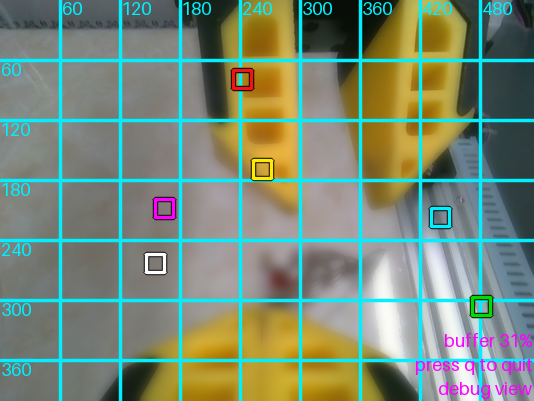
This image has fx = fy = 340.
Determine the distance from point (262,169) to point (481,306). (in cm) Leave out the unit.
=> 35.3
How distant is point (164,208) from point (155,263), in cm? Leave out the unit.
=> 7.2
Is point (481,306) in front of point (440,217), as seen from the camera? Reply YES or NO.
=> YES
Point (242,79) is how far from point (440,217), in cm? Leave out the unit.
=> 37.6
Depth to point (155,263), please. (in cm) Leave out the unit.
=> 37.1
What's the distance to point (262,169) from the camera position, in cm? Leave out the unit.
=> 9.7
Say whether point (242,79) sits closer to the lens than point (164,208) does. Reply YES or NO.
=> YES
